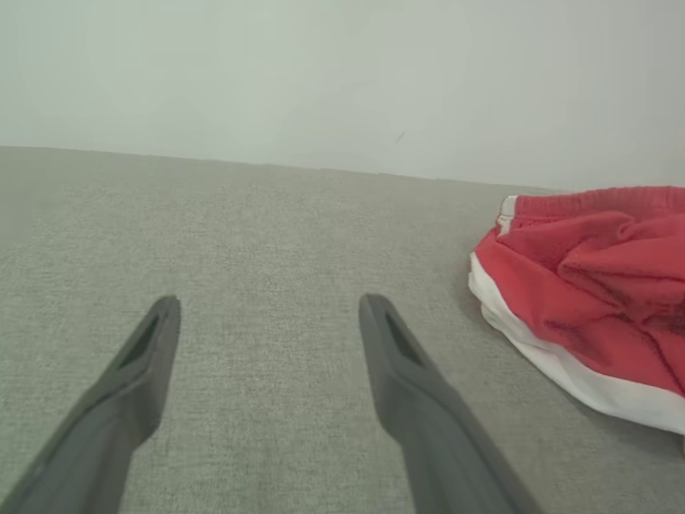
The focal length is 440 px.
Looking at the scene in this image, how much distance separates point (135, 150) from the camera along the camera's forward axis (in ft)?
1.867

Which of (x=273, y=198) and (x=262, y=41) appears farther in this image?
(x=262, y=41)

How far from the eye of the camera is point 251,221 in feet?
1.071

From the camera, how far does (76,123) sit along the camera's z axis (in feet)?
1.754

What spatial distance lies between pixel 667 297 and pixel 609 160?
0.605 metres

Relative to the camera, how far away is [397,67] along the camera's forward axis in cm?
60.8

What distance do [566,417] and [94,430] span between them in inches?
9.48

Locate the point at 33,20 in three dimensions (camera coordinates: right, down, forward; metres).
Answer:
(-0.359, -0.282, 0.470)

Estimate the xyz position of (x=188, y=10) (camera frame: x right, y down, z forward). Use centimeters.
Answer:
(-18.1, -29.3, 51.2)

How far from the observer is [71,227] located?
27.6 cm

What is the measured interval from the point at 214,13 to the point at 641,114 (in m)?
0.622

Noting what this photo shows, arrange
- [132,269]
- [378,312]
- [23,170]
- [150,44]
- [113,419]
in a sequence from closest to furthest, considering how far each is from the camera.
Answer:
[113,419] → [378,312] → [132,269] → [23,170] → [150,44]

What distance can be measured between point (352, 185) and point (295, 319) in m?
0.221

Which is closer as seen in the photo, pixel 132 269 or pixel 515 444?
pixel 515 444

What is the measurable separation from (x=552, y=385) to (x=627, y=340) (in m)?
0.042

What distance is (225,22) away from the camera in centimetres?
52.9

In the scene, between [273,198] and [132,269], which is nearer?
[132,269]

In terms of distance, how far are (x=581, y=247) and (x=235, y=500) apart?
22.2 cm

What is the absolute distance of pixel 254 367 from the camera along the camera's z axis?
8.38 inches

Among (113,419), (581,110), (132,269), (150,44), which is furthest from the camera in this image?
(581,110)

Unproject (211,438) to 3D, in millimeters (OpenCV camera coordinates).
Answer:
(-57, 80, 179)

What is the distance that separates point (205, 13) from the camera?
0.519 meters

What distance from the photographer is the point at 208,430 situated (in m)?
0.181
